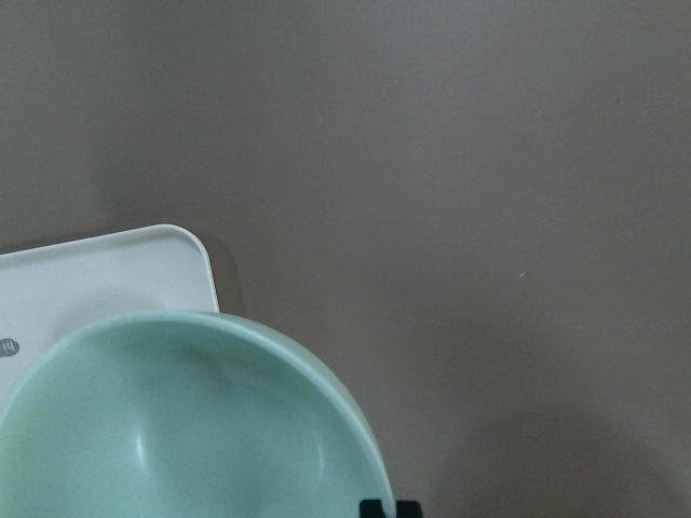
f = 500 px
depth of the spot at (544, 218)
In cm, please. 36.4
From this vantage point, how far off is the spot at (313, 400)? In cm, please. 20.6
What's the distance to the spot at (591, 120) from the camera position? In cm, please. 35.4
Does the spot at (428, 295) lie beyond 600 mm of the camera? no
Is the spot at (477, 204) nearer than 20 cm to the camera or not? no
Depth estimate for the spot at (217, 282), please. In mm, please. 400
